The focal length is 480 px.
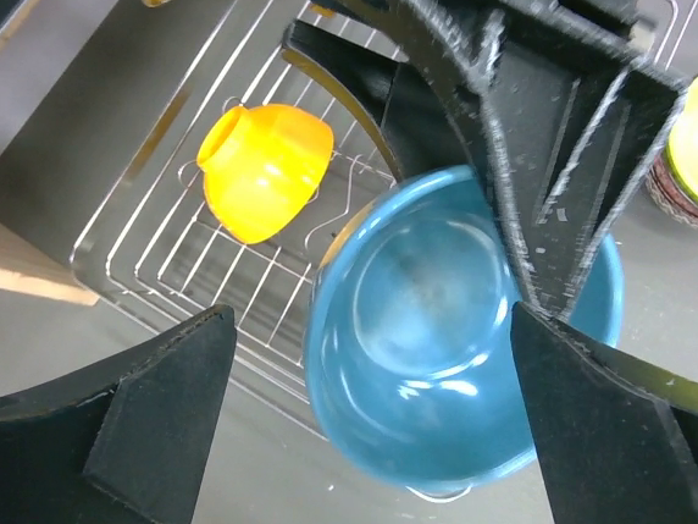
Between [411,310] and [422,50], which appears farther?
[411,310]

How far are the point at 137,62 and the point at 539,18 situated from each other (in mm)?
509

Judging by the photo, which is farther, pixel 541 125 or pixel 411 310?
pixel 411 310

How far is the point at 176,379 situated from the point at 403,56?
1.379 feet

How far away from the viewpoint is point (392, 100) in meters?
0.177

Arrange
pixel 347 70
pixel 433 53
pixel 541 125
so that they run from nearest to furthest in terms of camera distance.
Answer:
pixel 433 53, pixel 541 125, pixel 347 70

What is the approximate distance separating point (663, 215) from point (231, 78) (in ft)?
1.384

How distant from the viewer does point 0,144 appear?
20.18 inches

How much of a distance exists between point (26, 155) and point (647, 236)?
607 mm

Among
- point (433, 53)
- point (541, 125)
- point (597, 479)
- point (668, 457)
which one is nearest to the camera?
point (668, 457)

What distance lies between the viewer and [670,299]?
368 mm

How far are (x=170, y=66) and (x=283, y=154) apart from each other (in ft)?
0.862

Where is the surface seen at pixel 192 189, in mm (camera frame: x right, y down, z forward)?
(-151, -69, 462)

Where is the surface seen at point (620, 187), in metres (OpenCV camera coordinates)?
(0.083, -0.023, 0.141)

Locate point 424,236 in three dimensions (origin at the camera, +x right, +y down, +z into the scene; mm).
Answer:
(28, -10, 176)

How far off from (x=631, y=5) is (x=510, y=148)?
5.2 cm

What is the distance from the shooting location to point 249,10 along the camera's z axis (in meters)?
0.503

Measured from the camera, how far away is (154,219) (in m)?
0.462

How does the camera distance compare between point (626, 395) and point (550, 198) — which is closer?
point (626, 395)

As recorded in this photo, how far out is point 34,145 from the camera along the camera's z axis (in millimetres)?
509

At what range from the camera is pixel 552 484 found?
113mm

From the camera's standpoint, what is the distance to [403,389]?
17.9cm

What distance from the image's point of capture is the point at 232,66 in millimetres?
489
